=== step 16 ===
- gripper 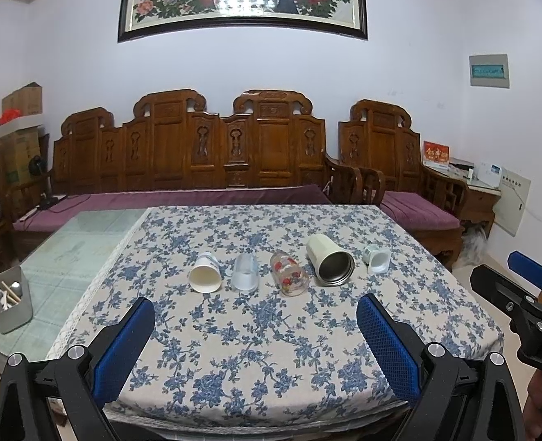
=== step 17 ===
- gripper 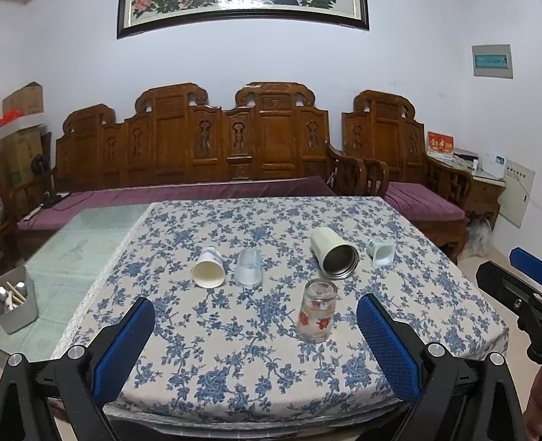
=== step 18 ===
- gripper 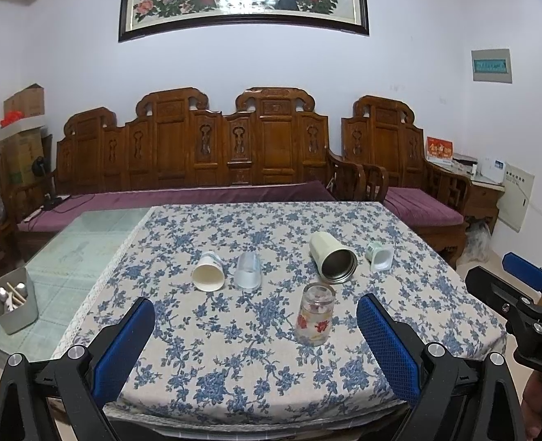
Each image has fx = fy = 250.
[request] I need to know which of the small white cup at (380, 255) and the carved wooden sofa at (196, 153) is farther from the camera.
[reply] The carved wooden sofa.
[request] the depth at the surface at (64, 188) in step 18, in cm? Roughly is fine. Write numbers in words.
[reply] One hundred fifty-one centimetres.
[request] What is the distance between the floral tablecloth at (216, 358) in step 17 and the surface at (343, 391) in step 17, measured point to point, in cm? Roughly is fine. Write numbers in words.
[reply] Twenty-one centimetres.
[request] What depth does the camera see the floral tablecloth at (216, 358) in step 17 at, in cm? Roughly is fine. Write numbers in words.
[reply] Thirty-seven centimetres.
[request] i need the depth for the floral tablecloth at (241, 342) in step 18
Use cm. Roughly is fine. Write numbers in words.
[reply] Forty-one centimetres.
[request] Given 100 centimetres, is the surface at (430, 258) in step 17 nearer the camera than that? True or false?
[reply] True.
